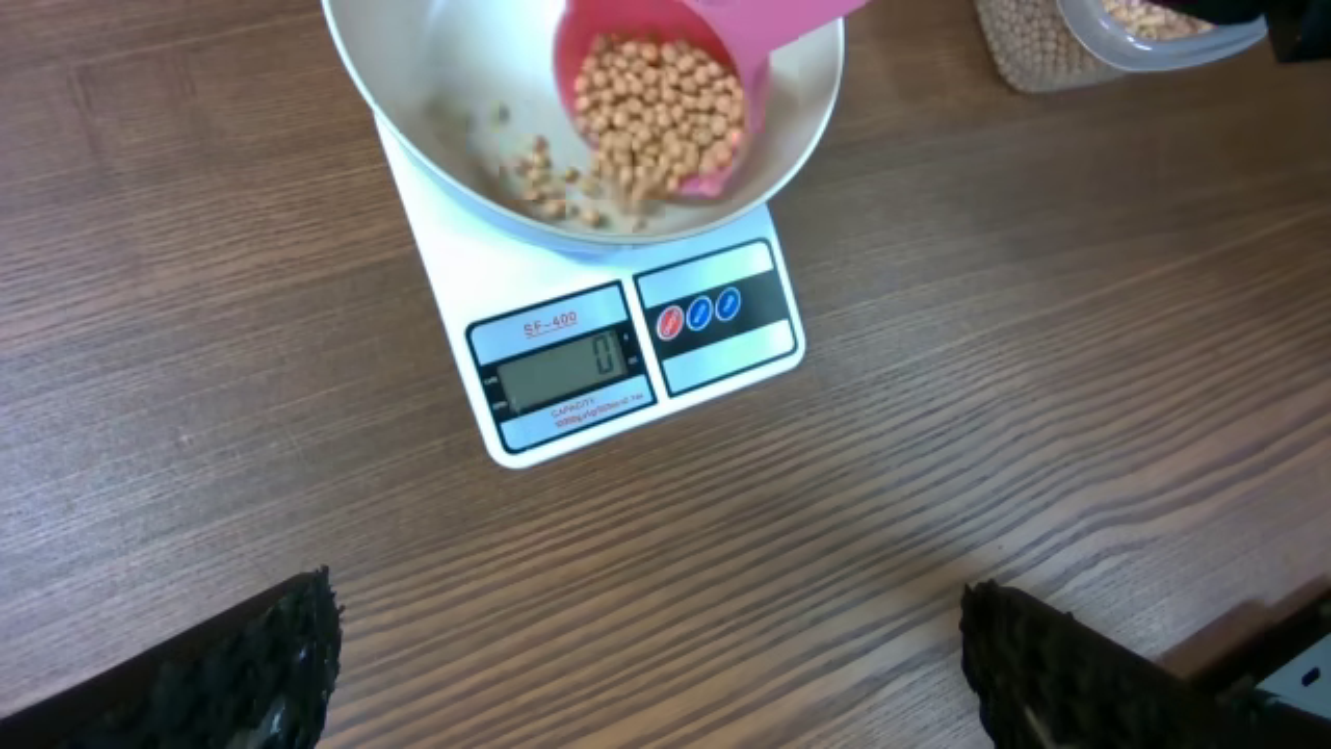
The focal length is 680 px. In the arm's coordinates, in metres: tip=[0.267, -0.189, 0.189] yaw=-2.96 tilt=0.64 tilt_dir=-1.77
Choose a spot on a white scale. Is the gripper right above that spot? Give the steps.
White scale: at (597, 340)
Where the gripper would land: (539, 514)
Offset right in the image ≈ 0.020 m
Offset up in the image ≈ 0.074 m
Image right, in the arm's axes = (cos(yaw), sin(yaw)) = (cos(-2.96), sin(-2.96)) = (-0.984, -0.181)
Image up, in the arm's axes = (-sin(yaw), cos(yaw)) = (0.181, -0.984)
Move = offset right * image right + offset up * image up = 0.020 * (-0.984, -0.181) + 0.074 * (0.181, -0.984) = (-0.006, -0.076) m
Goal = tip + move = (0.267, -0.189) + (-0.006, -0.076) = (0.261, -0.265) m
Length of the move = sqrt((-0.006)^2 + (-0.076)^2) = 0.076 m
Lined up (within 0.02 m)? 0.076 >= 0.02, so no
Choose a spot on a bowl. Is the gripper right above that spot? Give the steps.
Bowl: at (450, 59)
Where the gripper would land: (539, 514)
Offset right in the image ≈ -0.044 m
Offset up in the image ≈ 0.175 m
Image right, in the arm's axes = (cos(yaw), sin(yaw)) = (cos(-2.96), sin(-2.96)) = (-0.984, -0.181)
Image up, in the arm's axes = (-sin(yaw), cos(yaw)) = (0.181, -0.984)
Move = offset right * image right + offset up * image up = -0.044 * (-0.984, -0.181) + 0.175 * (0.181, -0.984) = (0.075, -0.164) m
Goal = tip + move = (0.267, -0.189) + (0.075, -0.164) = (0.342, -0.353) m
Length of the move = sqrt(0.075^2 + (-0.164)^2) = 0.180 m
Lined up (within 0.02 m)? 0.180 >= 0.02, so no
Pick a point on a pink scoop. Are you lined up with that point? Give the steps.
Pink scoop: at (737, 30)
Where the gripper would land: (539, 514)
Offset right in the image ≈ 0.063 m
Offset up in the image ≈ 0.191 m
Image right, in the arm's axes = (cos(yaw), sin(yaw)) = (cos(-2.96), sin(-2.96)) = (-0.984, -0.181)
Image up, in the arm's axes = (-sin(yaw), cos(yaw)) = (0.181, -0.984)
Move = offset right * image right + offset up * image up = 0.063 * (-0.984, -0.181) + 0.191 * (0.181, -0.984) = (-0.027, -0.199) m
Goal = tip + move = (0.267, -0.189) + (-0.027, -0.199) = (0.240, -0.388) m
Length of the move = sqrt((-0.027)^2 + (-0.199)^2) = 0.201 m
Lined up (within 0.02 m)? 0.201 >= 0.02, so no
